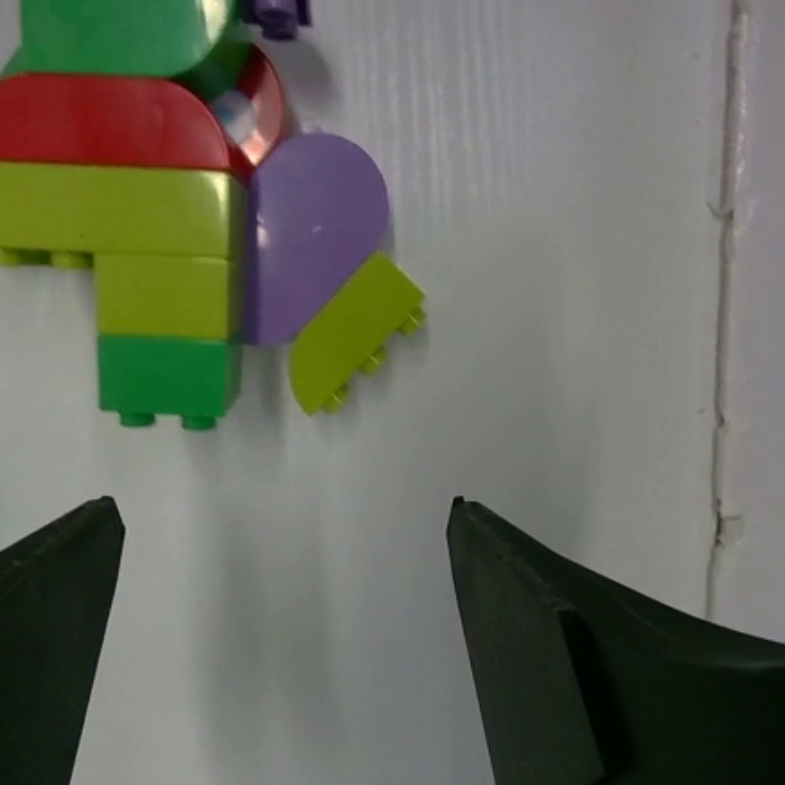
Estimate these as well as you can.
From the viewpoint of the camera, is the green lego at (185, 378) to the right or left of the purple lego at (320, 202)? left
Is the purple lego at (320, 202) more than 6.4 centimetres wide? No
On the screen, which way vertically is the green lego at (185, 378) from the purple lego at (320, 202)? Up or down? down
